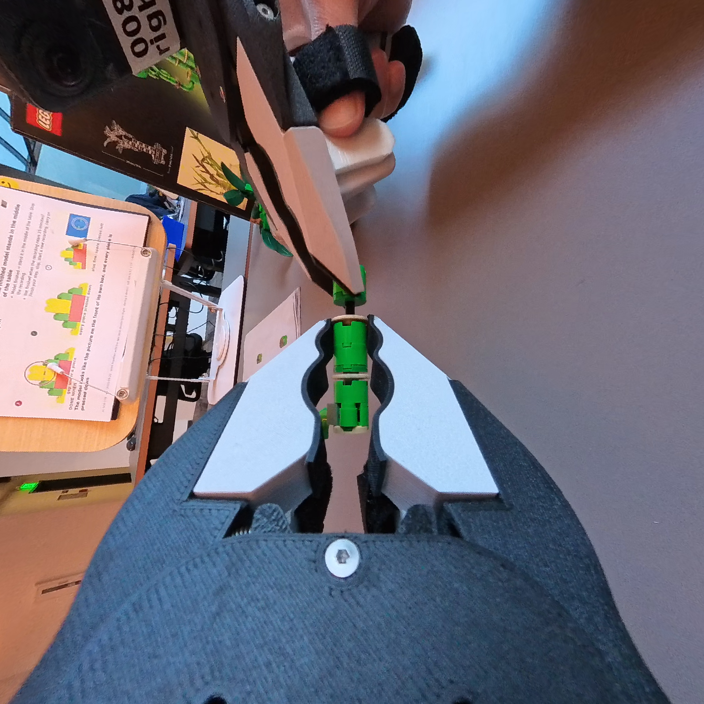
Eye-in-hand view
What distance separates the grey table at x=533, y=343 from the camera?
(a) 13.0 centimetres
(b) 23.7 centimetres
(a)

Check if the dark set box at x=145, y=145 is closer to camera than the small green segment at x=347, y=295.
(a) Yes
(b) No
(b)

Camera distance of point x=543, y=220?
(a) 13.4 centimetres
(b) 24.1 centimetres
(a)

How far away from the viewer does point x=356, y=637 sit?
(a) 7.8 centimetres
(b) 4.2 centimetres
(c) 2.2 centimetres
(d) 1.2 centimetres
(b)

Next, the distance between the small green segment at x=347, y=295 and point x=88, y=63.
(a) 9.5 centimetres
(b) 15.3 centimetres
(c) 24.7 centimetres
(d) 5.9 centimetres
(b)

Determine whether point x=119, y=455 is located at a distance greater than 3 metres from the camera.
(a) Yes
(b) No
(a)

